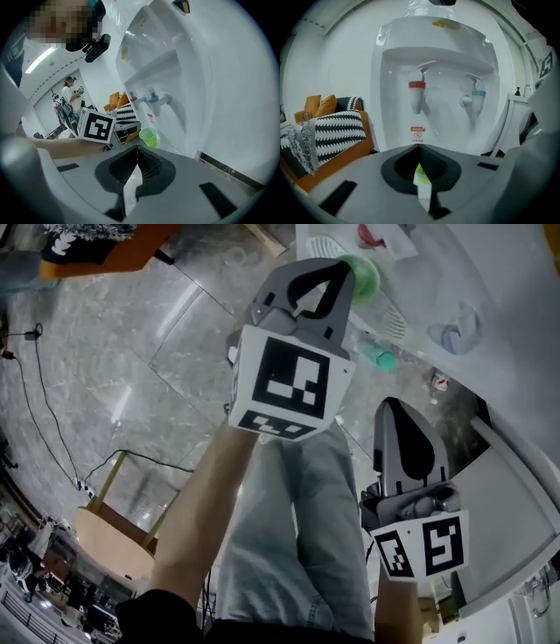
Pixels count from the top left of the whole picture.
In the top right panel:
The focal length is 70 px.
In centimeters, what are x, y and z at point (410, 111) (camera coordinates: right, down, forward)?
(-2.1, 0.0, 14.5)

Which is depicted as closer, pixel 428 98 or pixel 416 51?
pixel 416 51

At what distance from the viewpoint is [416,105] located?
10.5cm

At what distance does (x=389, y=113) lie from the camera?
0.128 m

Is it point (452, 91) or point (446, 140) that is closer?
point (452, 91)

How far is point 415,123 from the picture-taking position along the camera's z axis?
15.0 cm

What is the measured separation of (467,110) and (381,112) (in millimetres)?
191

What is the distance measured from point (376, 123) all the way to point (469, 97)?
215 millimetres

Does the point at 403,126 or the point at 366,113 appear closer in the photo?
the point at 403,126

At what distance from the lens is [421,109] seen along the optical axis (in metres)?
0.144

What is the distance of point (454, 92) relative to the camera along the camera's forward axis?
0.133m

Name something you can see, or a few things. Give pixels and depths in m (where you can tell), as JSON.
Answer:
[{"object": "red tap", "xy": [416, 94], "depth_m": 0.087}, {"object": "water dispenser", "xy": [433, 66]}, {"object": "orange couch", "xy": [345, 155]}, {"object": "striped throw", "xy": [341, 126]}]

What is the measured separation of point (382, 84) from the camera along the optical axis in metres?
0.107

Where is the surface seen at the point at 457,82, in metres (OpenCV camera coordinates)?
(0.084, -0.064, 0.127)

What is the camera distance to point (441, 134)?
0.508ft

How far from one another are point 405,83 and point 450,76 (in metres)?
0.097

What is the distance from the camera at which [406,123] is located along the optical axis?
5.91 inches

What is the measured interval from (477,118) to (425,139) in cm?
14.9
